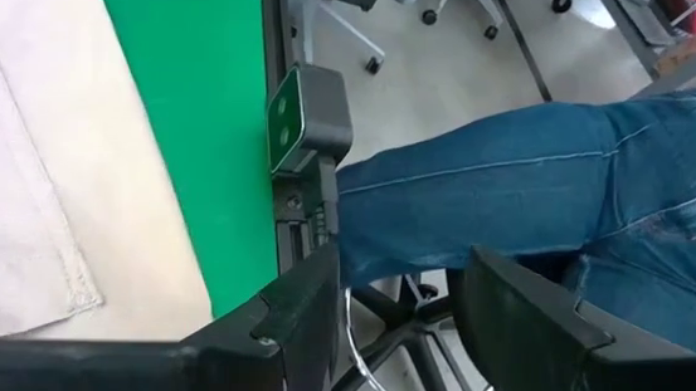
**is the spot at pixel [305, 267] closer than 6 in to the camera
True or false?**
true

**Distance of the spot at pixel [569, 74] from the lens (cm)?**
roughly 221.8 cm

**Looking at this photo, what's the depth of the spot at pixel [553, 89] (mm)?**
roughly 2077 mm

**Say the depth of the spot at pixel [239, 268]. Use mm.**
roughly 195 mm

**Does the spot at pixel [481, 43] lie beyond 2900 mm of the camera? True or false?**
false

